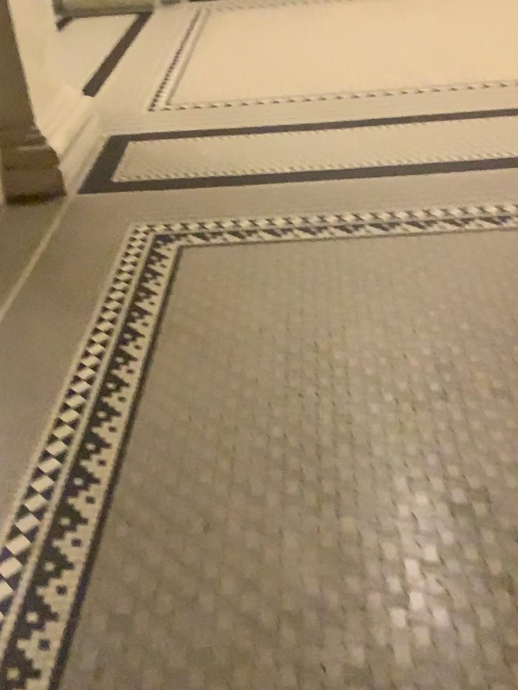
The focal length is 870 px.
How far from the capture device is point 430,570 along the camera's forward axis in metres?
1.68

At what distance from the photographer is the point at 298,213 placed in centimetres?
311

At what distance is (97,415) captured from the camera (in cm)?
217

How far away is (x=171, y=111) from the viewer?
13.9 feet

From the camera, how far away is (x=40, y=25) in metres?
3.56

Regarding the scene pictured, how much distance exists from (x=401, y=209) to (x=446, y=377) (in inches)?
40.9

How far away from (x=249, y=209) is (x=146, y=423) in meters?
1.27

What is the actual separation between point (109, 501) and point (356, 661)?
0.66 meters

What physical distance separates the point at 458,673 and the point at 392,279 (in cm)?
139

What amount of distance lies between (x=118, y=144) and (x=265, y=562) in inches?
104

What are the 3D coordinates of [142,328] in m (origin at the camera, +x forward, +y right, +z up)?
(2.50, -0.33, 0.05)

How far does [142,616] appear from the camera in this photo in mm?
1640

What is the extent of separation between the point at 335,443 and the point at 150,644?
25.6 inches

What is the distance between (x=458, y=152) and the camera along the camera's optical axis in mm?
3504

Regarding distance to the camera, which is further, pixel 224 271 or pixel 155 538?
pixel 224 271

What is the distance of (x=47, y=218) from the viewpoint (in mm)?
3250

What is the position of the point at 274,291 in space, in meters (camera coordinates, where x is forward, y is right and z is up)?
(2.63, 0.05, 0.16)

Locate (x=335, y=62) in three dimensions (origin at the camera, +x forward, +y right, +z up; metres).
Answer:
(4.69, 0.42, 1.55)

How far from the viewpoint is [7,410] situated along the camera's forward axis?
7.30 ft
